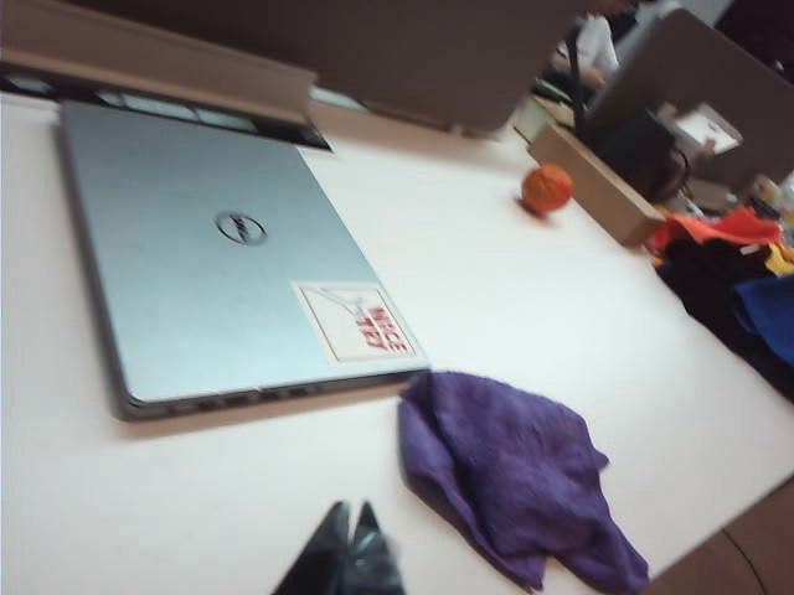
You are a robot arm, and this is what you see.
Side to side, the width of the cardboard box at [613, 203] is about 83 millimetres.
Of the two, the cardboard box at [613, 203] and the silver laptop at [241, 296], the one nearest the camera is the silver laptop.
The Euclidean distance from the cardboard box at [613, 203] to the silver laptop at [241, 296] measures 792 millimetres.
